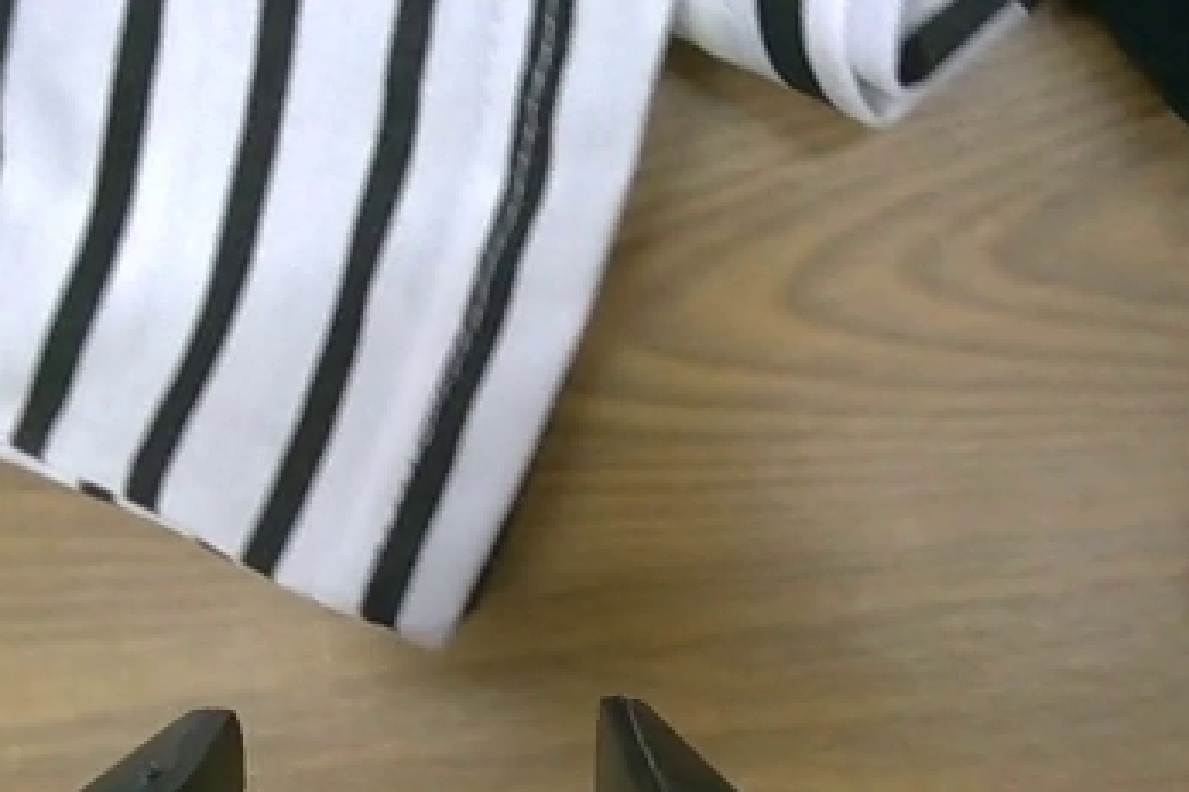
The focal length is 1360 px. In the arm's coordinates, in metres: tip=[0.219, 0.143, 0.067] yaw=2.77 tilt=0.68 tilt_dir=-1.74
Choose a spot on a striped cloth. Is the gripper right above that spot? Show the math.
Striped cloth: at (138, 111)
Spot straight below the gripper: (476, 636)
Gap right in the picture ≈ -0.044 m
Gap up in the picture ≈ 0.072 m
Picture right, in the arm's axes = (cos(yaw), sin(yaw)) = (cos(2.77), sin(2.77)) = (-0.932, 0.363)
Picture up, in the arm's axes = (-sin(yaw), cos(yaw)) = (-0.363, -0.932)
Move = gap right · picture right + gap up · picture up = -0.044 · (-0.932, 0.363) + 0.072 · (-0.363, -0.932) = (0.015, -0.083) m
Goal = tip + move = (0.219, 0.143) + (0.015, -0.083) = (0.234, 0.060) m
Distance to move = √(0.015² + (-0.083)²) = 0.084 m
Lined up (within 0.02 m)? 0.084 ≥ 0.02, so no
